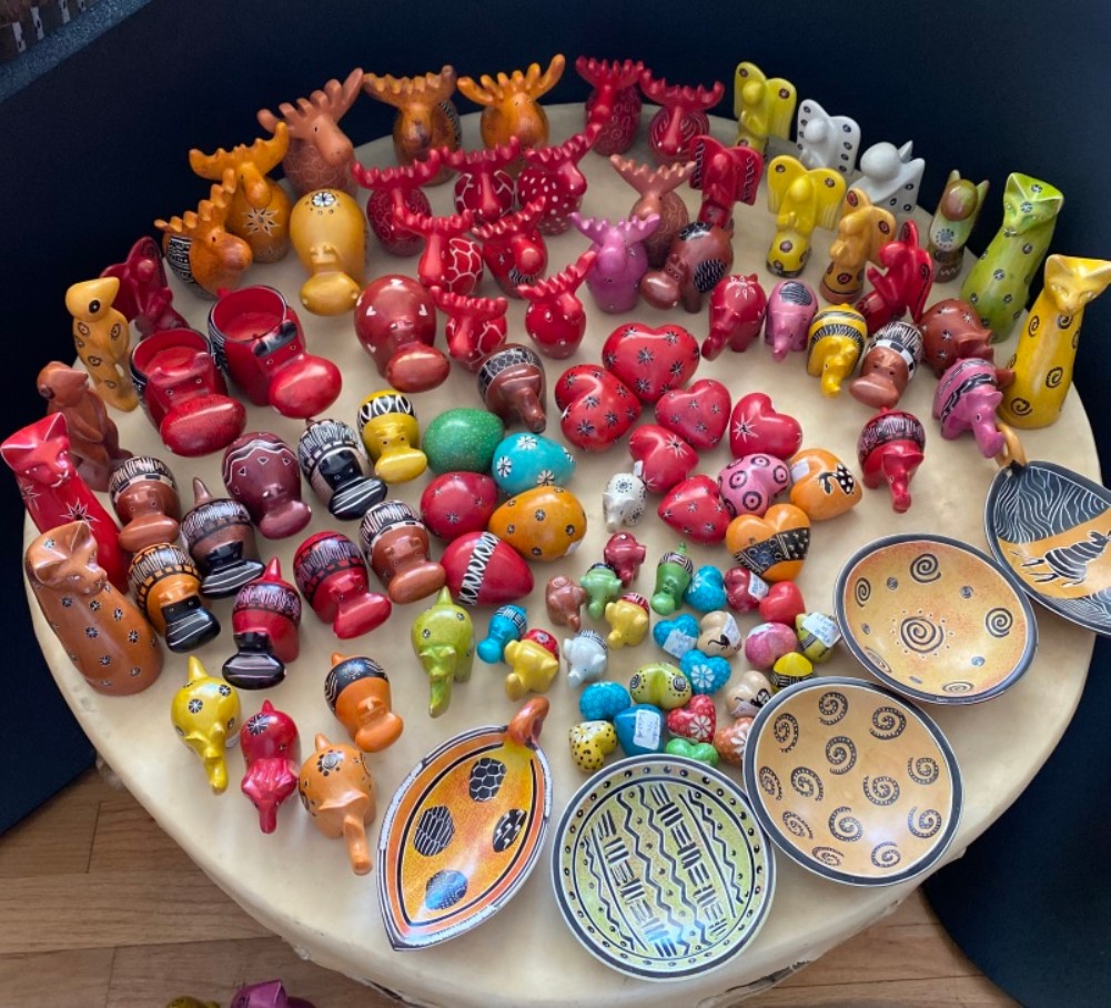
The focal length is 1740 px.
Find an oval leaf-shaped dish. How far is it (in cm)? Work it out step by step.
Pixel: (464, 830)
Edges: (395, 948), (542, 697)
Apparent size = sqrt((542 - 395)**2 + (948 - 697)**2) = 291 px
Actual size ~ 13.6 cm
Distance from the camera = focal length * actual size / apparent size = 1740 * 13.6 / 291 = 81.3 cm
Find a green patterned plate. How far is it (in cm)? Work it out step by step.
Pixel: (662, 868)
Edges: (597, 775), (726, 961)
Apparent size = sqrt((726 - 597)**2 + (961 - 775)**2) = 226 px
Actual size ~ 10.5 cm
Distance from the camera = focal length * actual size / apparent size = 1740 * 10.5 / 226 = 80.8 cm
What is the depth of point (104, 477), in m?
0.908
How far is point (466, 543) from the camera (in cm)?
86.2
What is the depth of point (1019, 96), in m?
0.969
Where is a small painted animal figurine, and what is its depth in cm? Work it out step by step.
Pixel: (90, 613)
Edges: (43, 533), (139, 691)
Apparent size = sqrt((139 - 43)**2 + (691 - 533)**2) = 185 px
Actual size ~ 8.6 cm
Distance from the camera = focal length * actual size / apparent size = 1740 * 8.6 / 185 = 80.9 cm
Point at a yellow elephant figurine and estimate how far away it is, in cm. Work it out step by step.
Pixel: (206, 721)
Edges: (194, 656), (220, 794)
Apparent size = sqrt((220 - 194)**2 + (794 - 656)**2) = 140 px
Actual size ~ 6.5 cm
Distance from the camera = focal length * actual size / apparent size = 1740 * 6.5 / 140 = 80.8 cm
